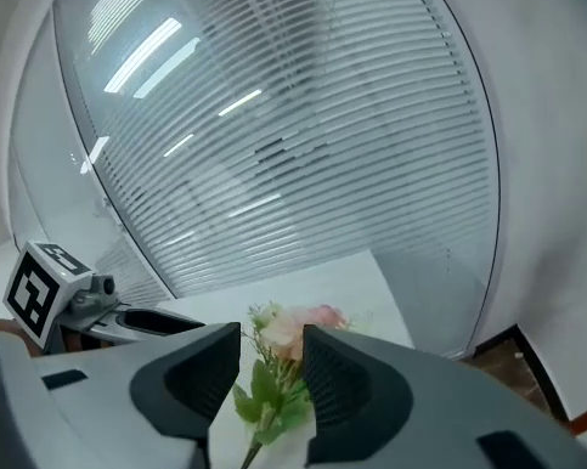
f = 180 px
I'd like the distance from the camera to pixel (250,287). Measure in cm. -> 49.4 centimetres
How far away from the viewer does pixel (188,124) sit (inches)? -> 14.2 inches
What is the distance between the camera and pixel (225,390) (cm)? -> 7.2 centimetres
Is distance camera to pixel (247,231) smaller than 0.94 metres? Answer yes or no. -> yes
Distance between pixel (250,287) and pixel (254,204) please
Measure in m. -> 0.232 metres
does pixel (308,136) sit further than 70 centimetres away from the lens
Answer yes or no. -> no
